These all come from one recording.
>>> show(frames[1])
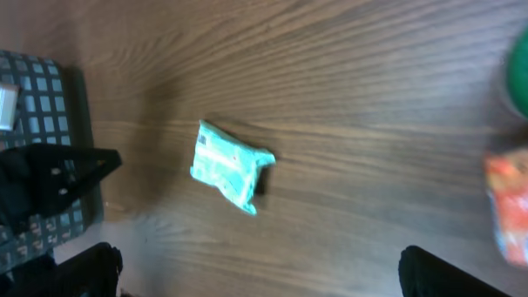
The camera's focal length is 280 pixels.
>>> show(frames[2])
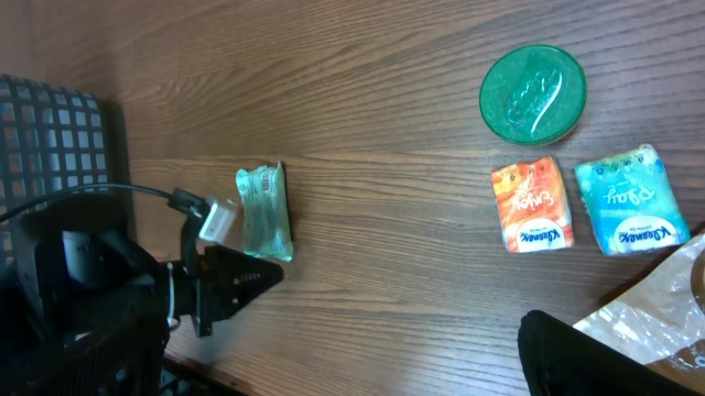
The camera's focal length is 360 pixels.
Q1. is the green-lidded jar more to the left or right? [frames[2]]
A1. right

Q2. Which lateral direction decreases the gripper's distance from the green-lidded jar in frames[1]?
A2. right

